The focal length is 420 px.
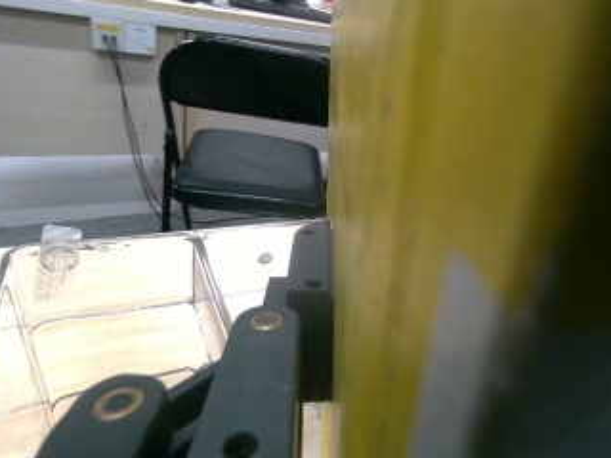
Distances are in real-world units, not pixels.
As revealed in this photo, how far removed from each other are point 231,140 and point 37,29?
604 millimetres

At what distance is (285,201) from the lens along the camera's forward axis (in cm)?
102.5

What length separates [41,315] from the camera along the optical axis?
0.201 meters

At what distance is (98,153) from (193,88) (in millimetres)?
665

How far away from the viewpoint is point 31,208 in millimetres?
1443

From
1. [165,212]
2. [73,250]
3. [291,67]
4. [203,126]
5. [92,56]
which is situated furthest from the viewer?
[203,126]

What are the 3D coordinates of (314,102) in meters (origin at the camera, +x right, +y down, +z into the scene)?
(0.020, -0.280, 0.913)

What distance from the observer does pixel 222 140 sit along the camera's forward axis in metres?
1.253

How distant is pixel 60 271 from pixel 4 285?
0.107 feet

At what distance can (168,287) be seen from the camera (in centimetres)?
22.3

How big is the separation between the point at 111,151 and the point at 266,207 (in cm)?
71.1

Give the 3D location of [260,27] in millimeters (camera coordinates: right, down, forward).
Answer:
(-147, -667, 1374)

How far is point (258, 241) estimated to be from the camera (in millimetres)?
233

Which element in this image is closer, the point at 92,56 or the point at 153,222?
the point at 92,56

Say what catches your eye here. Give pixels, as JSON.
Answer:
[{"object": "yellow cover", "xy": [396, 191]}]

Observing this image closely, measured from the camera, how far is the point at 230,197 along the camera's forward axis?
1.014m

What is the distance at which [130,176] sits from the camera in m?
1.508

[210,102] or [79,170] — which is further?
[79,170]
